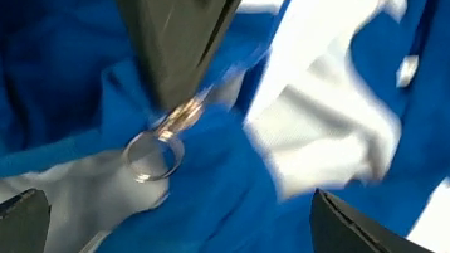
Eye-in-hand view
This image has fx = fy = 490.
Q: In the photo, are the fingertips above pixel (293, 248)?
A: Yes.
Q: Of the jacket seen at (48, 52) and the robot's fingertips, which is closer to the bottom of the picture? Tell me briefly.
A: The robot's fingertips are nearer the bottom of the picture than the jacket seen at (48, 52).
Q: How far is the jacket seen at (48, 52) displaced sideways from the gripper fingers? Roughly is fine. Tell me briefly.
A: Looks like 3 inches left.
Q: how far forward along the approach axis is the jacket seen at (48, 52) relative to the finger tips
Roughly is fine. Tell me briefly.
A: Close to 5 inches.
